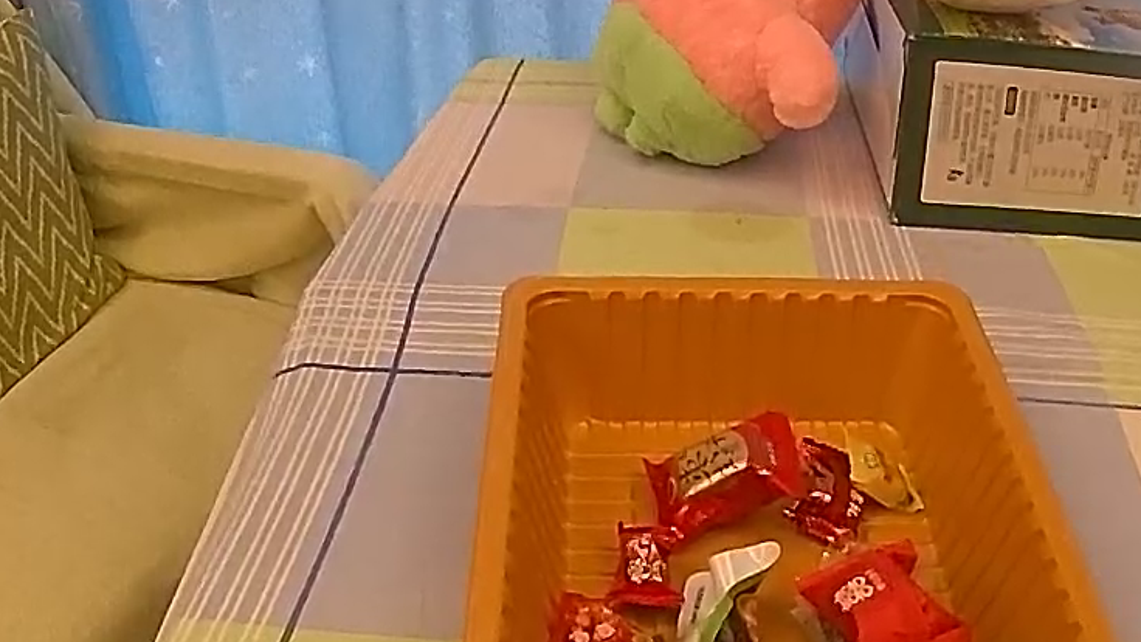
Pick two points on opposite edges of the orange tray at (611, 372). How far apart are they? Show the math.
Real span ≈ 21.3 cm
Edges: (473, 547), (1076, 553)
Span in pixels = sqrt((1076 - 473)^2 + (553 - 547)^2) = 603 px
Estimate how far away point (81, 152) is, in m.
1.246
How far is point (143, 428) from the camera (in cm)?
107.2
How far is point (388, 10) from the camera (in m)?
1.201
